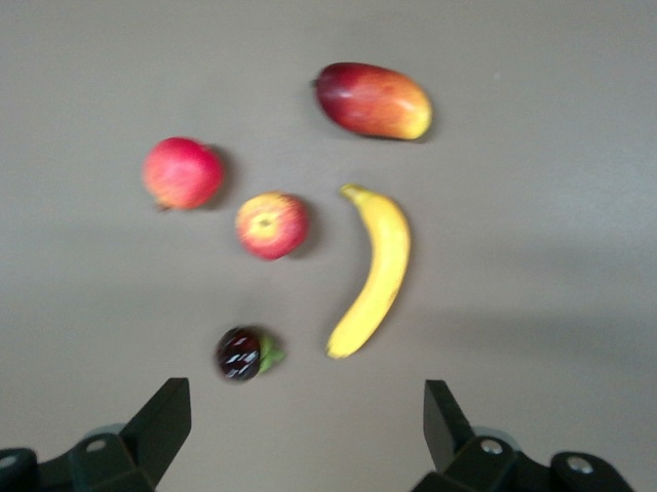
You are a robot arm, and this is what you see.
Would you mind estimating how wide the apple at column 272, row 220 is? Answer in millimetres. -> roughly 75 mm
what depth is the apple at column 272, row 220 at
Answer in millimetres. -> roughly 403 mm
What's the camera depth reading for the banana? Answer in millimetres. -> roughly 410 mm
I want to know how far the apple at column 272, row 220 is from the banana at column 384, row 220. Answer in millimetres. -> roughly 114 mm
